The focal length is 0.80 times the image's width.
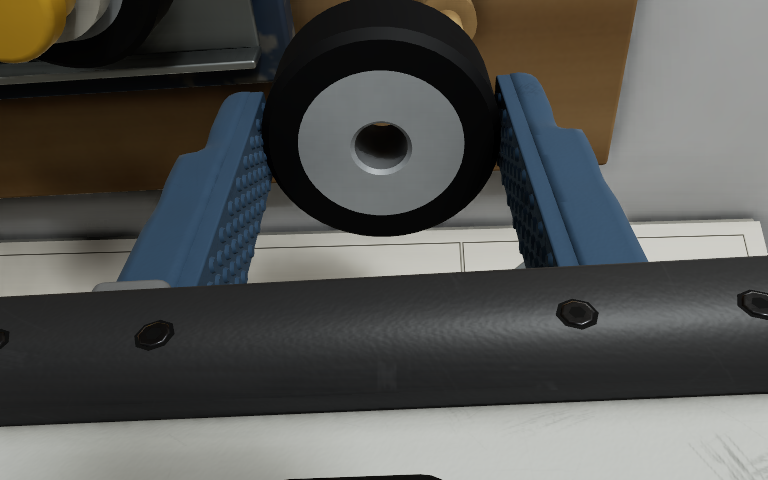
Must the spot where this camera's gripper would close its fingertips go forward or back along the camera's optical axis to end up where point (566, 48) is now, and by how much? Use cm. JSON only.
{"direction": "forward", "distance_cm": 7.2}

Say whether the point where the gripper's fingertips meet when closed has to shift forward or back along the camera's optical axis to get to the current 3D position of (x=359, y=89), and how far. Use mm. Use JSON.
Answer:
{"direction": "back", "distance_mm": 22}

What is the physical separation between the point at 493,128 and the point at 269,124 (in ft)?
0.173

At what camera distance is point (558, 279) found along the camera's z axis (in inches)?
3.01

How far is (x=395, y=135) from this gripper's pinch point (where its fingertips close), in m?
0.006

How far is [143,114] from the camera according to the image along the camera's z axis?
0.824 feet

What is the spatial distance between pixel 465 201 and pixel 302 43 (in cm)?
5.6

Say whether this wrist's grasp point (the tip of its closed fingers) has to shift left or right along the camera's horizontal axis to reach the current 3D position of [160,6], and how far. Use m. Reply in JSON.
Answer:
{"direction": "left", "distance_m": 0.062}

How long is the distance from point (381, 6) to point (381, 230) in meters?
0.056

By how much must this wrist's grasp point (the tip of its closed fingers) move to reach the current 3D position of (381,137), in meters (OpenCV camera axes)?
(0.000, 0.004, 0.005)

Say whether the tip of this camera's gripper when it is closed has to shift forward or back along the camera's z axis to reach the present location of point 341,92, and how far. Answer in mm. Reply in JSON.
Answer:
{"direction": "back", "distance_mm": 22}

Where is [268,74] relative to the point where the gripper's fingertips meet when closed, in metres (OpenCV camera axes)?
(-0.041, -0.028, 0.062)

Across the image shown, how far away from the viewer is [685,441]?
57mm

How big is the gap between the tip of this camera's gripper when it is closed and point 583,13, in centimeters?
10.9

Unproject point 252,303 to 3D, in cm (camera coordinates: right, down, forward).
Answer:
(-1.7, 0.8, 7.7)

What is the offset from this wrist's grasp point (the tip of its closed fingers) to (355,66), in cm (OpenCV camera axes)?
(-0.6, -0.6, -2.6)

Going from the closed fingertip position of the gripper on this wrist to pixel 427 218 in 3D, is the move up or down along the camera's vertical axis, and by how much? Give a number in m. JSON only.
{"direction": "down", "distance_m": 0.026}

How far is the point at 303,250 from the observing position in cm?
29.9

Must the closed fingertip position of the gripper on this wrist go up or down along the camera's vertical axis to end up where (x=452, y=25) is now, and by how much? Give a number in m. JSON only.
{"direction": "up", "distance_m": 0.019}

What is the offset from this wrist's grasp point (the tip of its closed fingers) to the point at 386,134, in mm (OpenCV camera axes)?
(1, 3, 6)
